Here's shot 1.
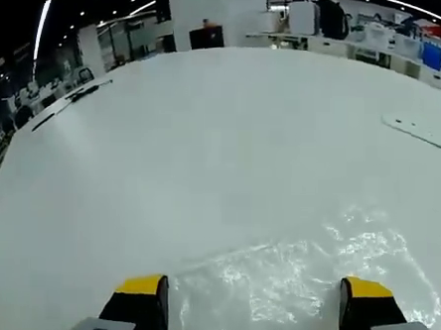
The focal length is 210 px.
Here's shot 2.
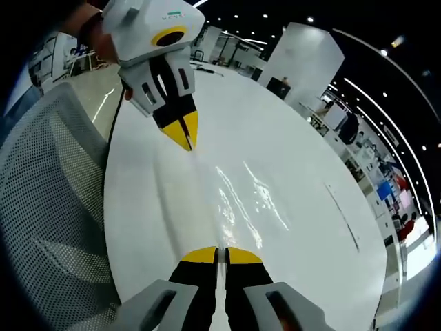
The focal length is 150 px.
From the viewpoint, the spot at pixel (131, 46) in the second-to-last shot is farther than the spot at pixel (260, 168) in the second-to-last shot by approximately 172 inches.
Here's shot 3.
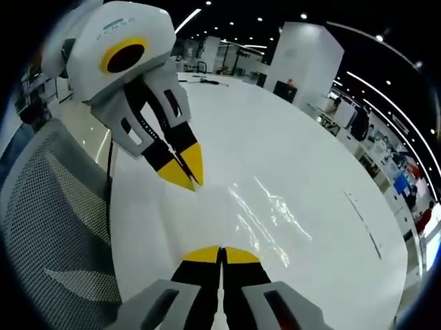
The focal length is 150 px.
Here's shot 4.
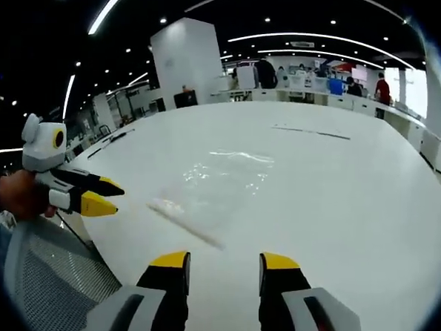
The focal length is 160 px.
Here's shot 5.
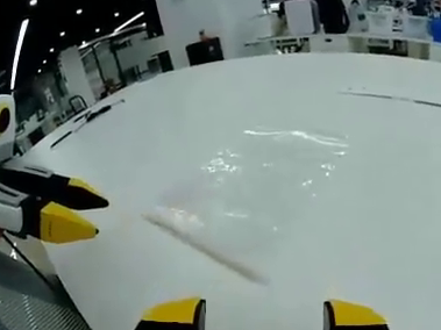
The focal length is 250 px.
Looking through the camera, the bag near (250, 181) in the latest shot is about 11 inches away.
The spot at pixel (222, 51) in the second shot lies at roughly 159 inches from the camera.
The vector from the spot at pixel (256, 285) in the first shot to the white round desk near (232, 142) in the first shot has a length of 7 inches.
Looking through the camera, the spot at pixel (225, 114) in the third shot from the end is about 20 inches away.
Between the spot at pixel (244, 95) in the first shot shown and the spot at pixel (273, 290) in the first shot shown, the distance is 14 inches.
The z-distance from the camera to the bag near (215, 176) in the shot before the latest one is 13 inches.
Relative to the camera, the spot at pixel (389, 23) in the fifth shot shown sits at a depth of 64 inches.
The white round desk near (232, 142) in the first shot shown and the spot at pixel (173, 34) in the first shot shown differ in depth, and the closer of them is the white round desk near (232, 142) in the first shot shown.
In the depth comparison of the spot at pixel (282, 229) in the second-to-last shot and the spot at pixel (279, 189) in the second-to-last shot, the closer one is the spot at pixel (282, 229) in the second-to-last shot.
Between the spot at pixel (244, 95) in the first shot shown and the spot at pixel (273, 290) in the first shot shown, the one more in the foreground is the spot at pixel (273, 290) in the first shot shown.
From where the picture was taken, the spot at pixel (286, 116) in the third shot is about 28 inches away.
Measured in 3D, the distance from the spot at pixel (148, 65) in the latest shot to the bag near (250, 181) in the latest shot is 232 inches.
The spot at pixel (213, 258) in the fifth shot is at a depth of 8 inches.
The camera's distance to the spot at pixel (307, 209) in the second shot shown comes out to 12 inches.
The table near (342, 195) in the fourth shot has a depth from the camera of 8 inches.
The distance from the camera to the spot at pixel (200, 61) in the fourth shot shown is 92 inches.
